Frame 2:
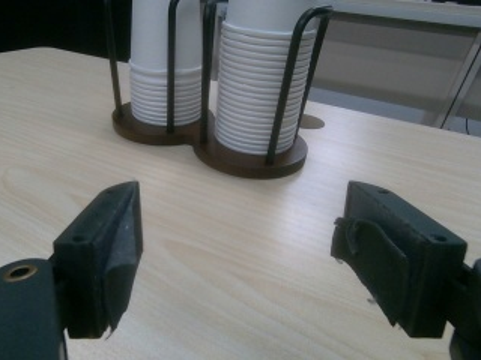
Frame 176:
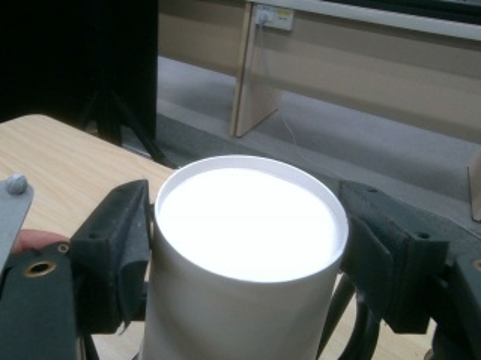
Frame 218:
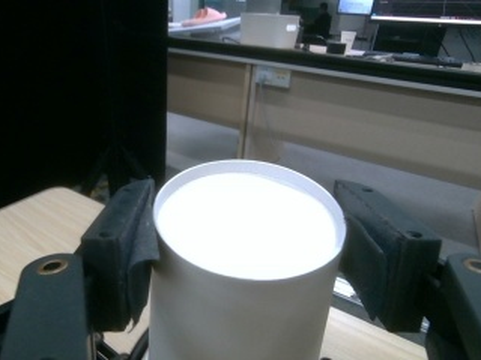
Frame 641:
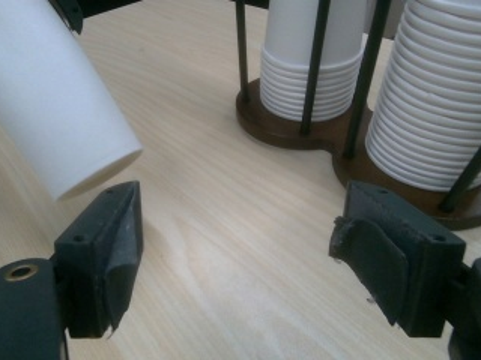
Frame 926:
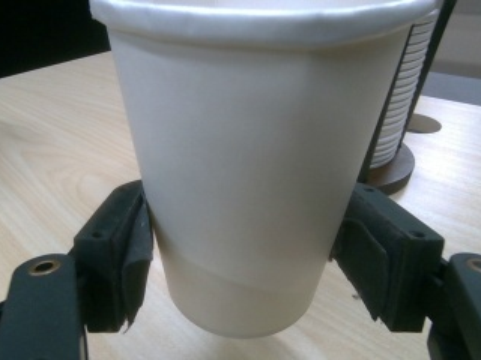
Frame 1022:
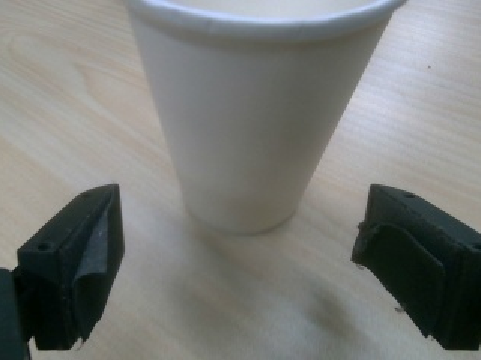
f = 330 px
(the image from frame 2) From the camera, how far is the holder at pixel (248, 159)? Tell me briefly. About 27.8 cm.
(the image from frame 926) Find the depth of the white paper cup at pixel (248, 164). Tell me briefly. 5.5 cm from the camera.
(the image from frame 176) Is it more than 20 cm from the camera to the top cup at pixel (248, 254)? No.
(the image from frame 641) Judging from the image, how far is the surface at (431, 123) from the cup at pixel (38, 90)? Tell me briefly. Estimated: 19.2 cm.
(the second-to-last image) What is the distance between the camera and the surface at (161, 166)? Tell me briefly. It's roughly 6.2 cm from the lens.
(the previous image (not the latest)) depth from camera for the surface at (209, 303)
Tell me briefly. 8.1 cm or so.
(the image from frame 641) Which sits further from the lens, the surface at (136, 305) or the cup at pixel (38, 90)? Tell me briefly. The surface at (136, 305) lies farther out.
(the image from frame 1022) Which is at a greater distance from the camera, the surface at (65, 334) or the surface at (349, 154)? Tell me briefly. The more distant is the surface at (349, 154).
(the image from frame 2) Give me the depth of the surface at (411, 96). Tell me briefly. Around 150.0 cm.
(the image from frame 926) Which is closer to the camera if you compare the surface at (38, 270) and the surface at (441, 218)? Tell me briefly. I'd say the surface at (38, 270).
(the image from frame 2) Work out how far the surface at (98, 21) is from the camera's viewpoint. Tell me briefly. Roughly 146.8 cm from the viewpoint.
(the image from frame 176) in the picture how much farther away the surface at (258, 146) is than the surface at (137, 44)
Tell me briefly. Roughly 50.1 cm.
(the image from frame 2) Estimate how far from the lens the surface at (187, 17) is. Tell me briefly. About 27.2 cm.
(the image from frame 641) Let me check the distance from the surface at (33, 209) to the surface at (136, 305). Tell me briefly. They're about 10.8 cm apart.
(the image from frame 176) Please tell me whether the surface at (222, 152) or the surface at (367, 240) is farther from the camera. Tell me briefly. the surface at (222, 152)
